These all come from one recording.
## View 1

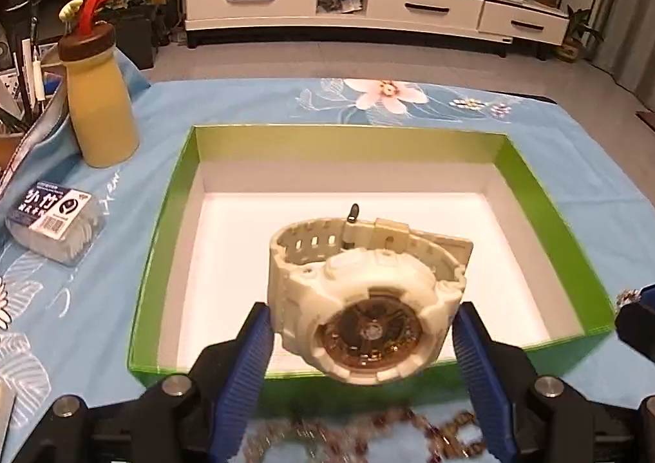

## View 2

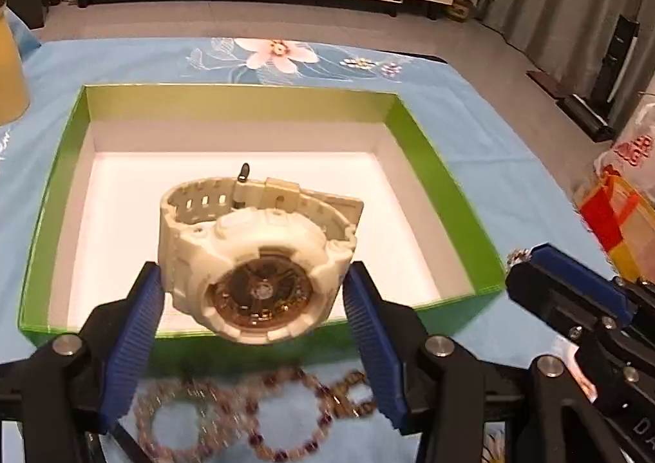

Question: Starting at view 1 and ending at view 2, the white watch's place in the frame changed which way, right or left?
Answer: Left

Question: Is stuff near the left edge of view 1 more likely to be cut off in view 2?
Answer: Yes

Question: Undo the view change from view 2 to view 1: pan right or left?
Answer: Right

